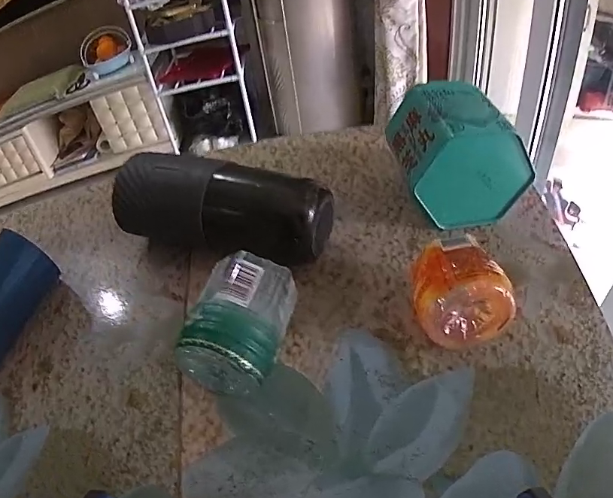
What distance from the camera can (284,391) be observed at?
302mm

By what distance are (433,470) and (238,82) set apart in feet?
5.147

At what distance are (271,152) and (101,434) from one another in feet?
1.076

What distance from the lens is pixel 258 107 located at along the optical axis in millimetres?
1761

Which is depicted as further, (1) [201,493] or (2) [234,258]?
(2) [234,258]

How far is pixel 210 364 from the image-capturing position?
27.3 centimetres

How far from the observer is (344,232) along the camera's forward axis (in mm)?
397

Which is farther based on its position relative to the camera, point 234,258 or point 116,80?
point 116,80

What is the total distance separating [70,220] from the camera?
47.7cm

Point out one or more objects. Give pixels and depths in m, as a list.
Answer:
- cup [11,293]: 0.347 m

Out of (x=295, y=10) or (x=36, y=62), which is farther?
(x=36, y=62)

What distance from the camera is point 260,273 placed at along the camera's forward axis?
0.298 metres

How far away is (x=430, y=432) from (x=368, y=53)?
161.0 centimetres

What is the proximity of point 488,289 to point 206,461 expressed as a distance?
0.212 metres

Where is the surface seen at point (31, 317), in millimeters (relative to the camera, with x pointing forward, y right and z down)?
(386, -264, 51)

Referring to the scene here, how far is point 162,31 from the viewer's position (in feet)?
4.528

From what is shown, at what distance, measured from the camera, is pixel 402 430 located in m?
0.272

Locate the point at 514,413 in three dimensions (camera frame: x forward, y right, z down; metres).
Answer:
(0.270, 0.139, 0.103)
